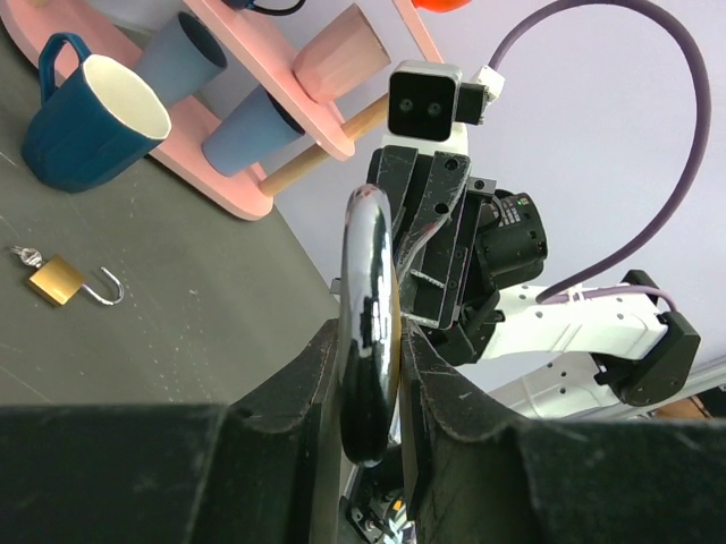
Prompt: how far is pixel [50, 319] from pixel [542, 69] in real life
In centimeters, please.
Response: My estimate is 72.5 cm.

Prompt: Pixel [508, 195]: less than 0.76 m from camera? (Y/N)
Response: Y

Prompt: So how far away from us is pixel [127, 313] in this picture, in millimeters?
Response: Somewhere near 415 mm.

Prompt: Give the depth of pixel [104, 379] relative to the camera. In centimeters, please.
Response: That's 36.3 cm.

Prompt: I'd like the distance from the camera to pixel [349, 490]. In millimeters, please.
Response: Depth: 568 mm.

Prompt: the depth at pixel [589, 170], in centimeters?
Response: That's 72.8 cm.

